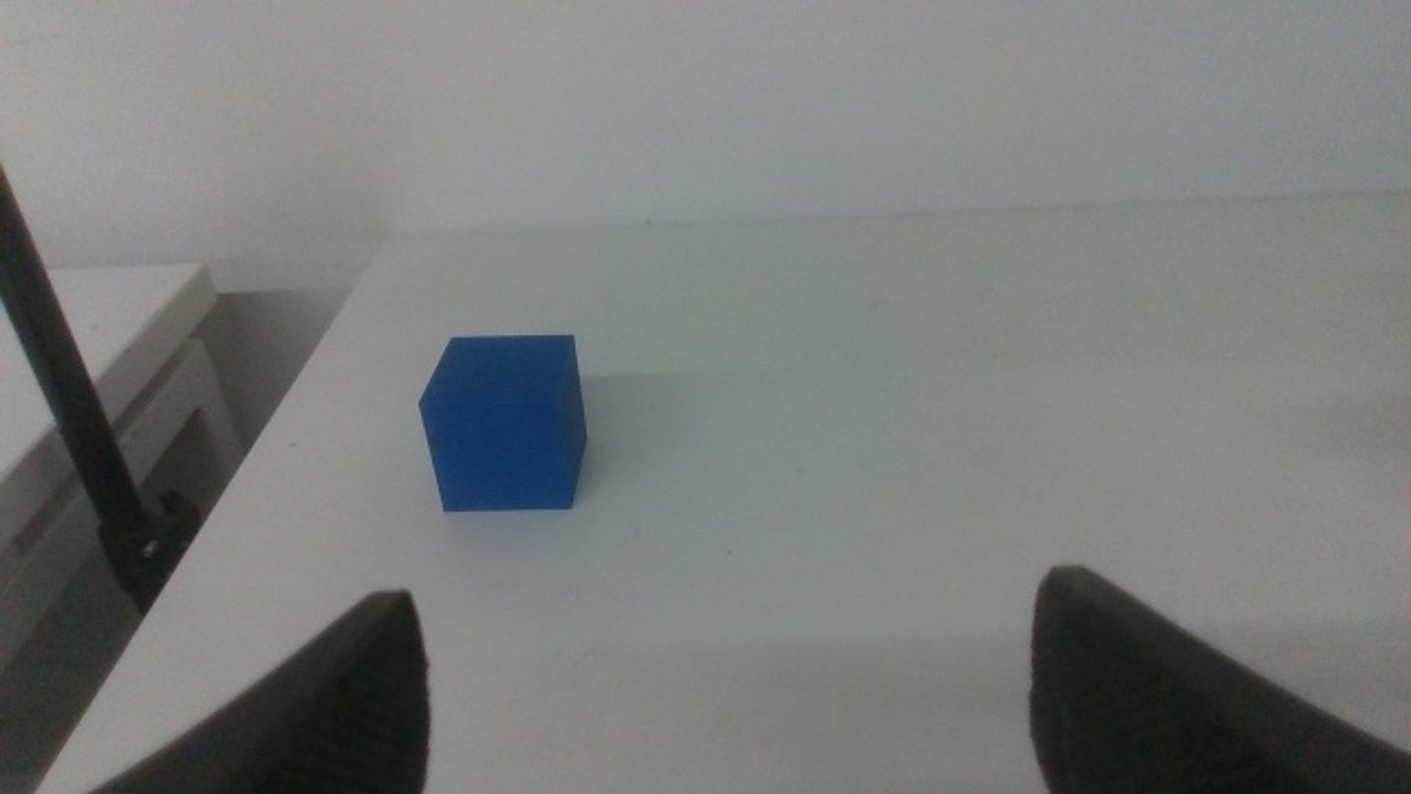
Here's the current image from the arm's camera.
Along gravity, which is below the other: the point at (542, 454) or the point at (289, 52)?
The point at (542, 454).
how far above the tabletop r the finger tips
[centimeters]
15.1 centimeters.
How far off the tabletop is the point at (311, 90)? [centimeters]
9.6 centimeters.
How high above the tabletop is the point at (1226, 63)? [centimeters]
8.7 centimeters.
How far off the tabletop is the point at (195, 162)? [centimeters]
5.8 centimeters.
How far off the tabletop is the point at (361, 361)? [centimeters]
0.0 centimeters.
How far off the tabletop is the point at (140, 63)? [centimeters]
11.7 centimeters.
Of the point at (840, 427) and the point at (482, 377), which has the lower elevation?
The point at (840, 427).
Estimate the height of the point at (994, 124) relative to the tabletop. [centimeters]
5.8 centimeters.
